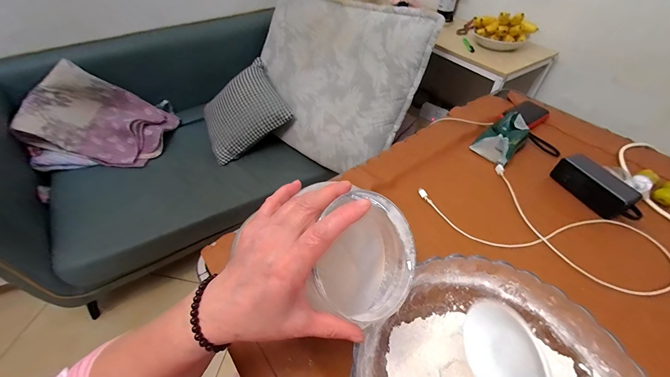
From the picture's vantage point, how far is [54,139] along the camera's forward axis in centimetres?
104.8

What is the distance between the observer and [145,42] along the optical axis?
1.221 m

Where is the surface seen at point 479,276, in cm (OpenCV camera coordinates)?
(19.3, 11.7, 38.0)

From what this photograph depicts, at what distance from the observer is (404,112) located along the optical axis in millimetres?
1016

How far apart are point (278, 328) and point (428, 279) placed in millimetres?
231

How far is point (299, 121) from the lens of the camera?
3.829ft

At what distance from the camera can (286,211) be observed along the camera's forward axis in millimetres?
245

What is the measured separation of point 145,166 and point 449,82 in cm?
170.4

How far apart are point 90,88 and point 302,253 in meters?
1.432

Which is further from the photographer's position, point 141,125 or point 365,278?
point 141,125

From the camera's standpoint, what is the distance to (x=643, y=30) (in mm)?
849

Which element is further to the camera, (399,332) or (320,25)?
(320,25)

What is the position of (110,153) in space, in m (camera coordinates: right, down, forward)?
(-0.912, -0.140, 1.158)

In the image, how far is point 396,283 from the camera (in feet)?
0.949

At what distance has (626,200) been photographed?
0.499 m

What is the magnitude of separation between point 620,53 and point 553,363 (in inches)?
41.89

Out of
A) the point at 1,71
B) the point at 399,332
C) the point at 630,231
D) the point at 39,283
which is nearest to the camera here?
the point at 399,332

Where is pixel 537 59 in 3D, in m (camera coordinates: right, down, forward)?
(0.674, -0.428, 0.949)

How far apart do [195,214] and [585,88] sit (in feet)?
4.635

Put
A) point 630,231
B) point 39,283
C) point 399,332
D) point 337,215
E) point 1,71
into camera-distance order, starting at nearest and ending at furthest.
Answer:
point 337,215 → point 399,332 → point 630,231 → point 39,283 → point 1,71

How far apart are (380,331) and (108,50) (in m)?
1.493

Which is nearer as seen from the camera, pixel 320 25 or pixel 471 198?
pixel 471 198

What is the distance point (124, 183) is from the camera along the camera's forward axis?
45.78 inches
